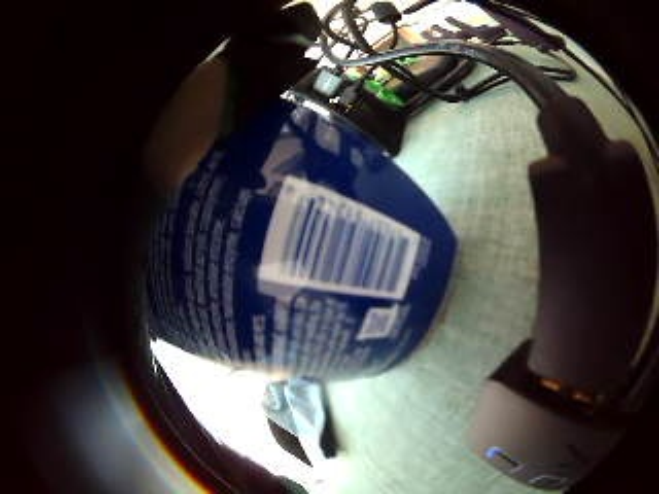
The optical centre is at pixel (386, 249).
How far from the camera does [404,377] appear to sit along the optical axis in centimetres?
6.7

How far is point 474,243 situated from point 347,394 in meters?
0.147

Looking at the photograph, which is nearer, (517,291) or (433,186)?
(517,291)

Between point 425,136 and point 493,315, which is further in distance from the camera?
point 425,136

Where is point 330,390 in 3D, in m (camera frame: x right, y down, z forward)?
(-0.058, 0.145, 0.126)

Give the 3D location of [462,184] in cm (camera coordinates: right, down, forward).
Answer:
(3.5, -3.0, 6.9)

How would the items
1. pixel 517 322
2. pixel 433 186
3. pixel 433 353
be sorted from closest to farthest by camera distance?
pixel 517 322
pixel 433 353
pixel 433 186

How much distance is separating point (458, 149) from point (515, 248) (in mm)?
59

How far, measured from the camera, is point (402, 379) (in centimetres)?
6.8

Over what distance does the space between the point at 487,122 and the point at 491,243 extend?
2.56 inches

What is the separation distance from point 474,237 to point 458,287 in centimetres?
2.1

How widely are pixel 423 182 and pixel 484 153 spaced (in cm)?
3.8

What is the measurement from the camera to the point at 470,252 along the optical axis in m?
0.062

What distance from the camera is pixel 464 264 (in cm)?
6.3

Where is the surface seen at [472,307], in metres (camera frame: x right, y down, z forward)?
(0.032, 0.022, 0.056)

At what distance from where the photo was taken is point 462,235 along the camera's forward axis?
6.5 cm

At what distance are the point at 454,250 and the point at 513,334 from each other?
0.040m

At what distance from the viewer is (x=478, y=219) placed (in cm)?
6.1

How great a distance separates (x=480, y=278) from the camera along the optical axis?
56 millimetres

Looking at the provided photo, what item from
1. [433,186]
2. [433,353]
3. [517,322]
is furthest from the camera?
[433,186]

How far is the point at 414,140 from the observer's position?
104 millimetres

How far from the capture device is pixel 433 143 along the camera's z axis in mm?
88

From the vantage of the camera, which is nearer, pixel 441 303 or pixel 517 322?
pixel 517 322
